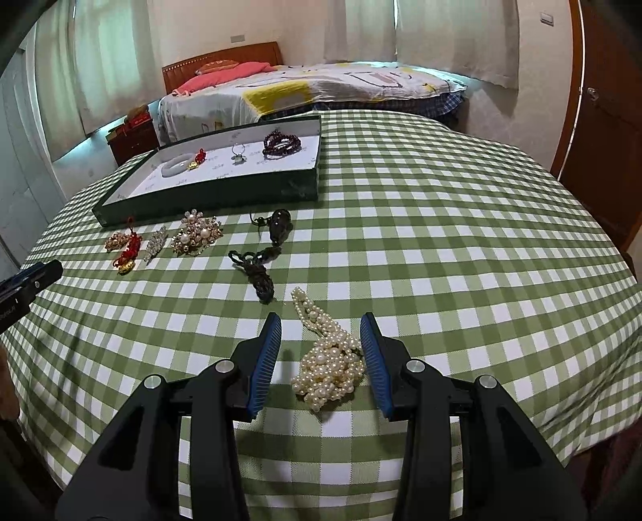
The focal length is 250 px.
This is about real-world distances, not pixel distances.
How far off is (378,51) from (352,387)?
210.9 centimetres

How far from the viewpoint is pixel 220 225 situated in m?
0.227

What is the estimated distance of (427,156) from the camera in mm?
312

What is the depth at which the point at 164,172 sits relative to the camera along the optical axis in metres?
0.337

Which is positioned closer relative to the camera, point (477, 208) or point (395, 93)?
point (477, 208)

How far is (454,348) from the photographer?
0.126 meters

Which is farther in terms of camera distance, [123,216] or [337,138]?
[337,138]

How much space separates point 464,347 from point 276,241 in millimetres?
157

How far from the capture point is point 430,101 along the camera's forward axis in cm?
102.0

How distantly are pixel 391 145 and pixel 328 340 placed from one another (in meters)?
0.322

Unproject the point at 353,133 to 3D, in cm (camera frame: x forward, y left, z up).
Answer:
(38.0, -5.6, 21.1)

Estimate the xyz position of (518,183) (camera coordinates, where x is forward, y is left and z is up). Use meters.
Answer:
(0.264, -0.290, 0.109)

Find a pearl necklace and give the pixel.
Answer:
(327, 361)

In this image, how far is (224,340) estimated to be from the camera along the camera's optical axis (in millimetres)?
143

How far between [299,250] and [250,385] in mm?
132

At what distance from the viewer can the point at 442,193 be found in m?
0.240

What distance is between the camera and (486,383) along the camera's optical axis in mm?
61

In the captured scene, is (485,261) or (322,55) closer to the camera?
(485,261)
